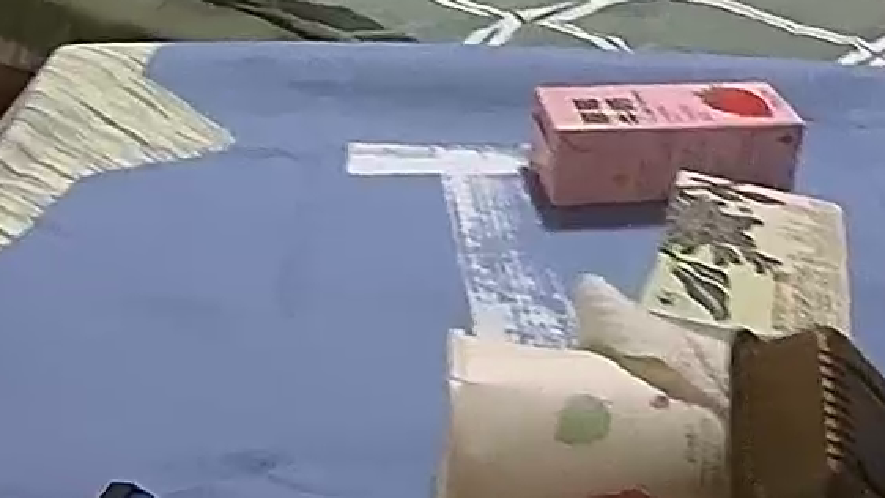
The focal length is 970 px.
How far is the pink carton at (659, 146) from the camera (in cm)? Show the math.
Actual size ≈ 13.1 cm
Opposite edges: (529, 150), (802, 143)
Size in the image = sqrt((802 - 529)^2 + (150 - 143)^2) = 273 px
Distance = focal length * actual size / size in the image = 970 * 13.1 / 273 = 46.5 cm
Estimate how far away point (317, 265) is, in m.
0.39
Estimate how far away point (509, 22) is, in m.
1.17
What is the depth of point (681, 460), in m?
0.24
